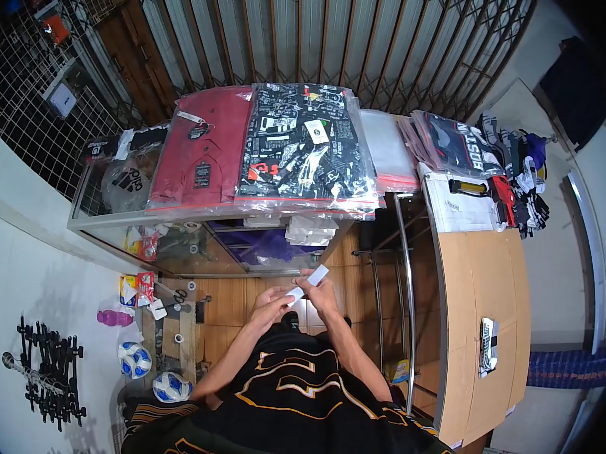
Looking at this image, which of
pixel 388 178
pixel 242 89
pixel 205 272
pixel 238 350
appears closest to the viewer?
pixel 238 350

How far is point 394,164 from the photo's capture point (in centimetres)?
81.7

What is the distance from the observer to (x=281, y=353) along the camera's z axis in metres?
0.46

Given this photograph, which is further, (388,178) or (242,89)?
(388,178)

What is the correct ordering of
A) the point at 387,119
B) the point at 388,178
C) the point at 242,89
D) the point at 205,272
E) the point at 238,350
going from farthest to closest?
the point at 205,272 > the point at 387,119 > the point at 388,178 > the point at 242,89 > the point at 238,350

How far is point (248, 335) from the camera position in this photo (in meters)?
0.47

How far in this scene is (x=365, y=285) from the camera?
154.7 cm

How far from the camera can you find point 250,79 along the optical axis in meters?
1.48

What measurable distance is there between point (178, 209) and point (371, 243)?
1.36 metres

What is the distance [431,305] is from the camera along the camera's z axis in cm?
141.5

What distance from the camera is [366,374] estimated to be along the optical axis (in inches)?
15.98

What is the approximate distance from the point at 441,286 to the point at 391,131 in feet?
2.17

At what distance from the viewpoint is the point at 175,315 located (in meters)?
1.18

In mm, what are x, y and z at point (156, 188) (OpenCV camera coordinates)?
(-348, -95, 472)

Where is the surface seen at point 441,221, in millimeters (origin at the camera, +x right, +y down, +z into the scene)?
(448, -19, 653)

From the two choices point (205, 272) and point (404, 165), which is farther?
point (205, 272)

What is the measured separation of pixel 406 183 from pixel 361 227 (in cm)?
86.0

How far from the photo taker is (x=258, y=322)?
1.618ft

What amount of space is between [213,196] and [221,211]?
36mm

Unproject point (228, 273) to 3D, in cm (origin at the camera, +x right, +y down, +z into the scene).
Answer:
(-48.8, 30.6, 146.6)

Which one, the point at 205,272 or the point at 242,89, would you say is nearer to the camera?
the point at 242,89

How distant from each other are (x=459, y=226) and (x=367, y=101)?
148.0 cm

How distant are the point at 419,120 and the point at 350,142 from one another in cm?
47.6
